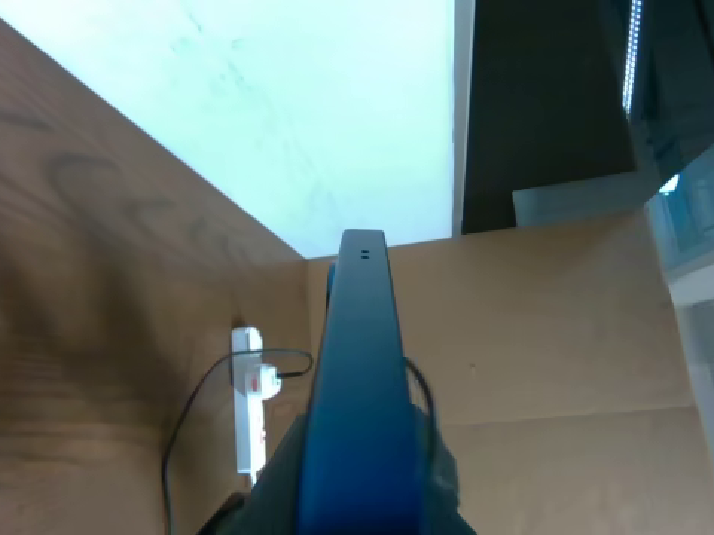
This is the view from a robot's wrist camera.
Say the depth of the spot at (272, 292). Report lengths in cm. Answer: About 93.6 centimetres
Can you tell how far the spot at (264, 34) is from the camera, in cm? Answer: About 42.5 centimetres
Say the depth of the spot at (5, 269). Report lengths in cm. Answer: About 34.9 centimetres
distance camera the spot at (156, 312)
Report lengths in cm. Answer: About 53.7 centimetres
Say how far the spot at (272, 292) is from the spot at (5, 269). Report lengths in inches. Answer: About 23.5 inches
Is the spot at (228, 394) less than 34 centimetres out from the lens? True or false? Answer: False
